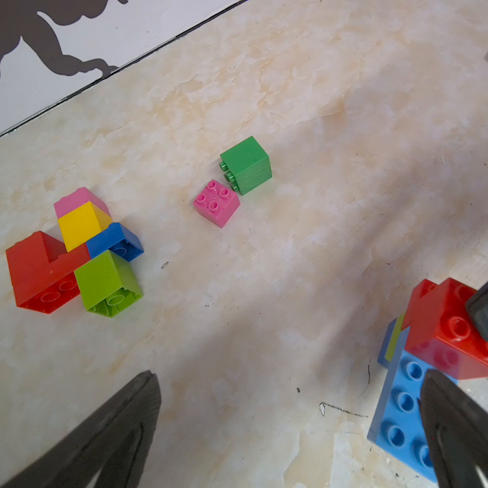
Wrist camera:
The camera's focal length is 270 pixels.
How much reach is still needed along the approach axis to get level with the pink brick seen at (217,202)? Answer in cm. 18.4 centimetres.
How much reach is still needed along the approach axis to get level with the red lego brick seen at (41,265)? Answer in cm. 13.4 centimetres.
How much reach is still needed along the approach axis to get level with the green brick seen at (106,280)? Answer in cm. 12.1 centimetres.
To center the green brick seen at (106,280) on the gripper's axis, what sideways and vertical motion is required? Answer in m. Left: 0.146 metres, then down: 0.045 metres.
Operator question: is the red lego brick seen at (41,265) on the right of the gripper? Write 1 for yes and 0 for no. 0
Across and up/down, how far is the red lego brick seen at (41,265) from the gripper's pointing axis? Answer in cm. Left: 20.8 centimetres, then down: 4.0 centimetres.
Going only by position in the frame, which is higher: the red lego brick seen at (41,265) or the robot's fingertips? The red lego brick seen at (41,265).
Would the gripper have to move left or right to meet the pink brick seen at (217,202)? Left.
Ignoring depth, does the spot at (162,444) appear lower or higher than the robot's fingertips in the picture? Lower.
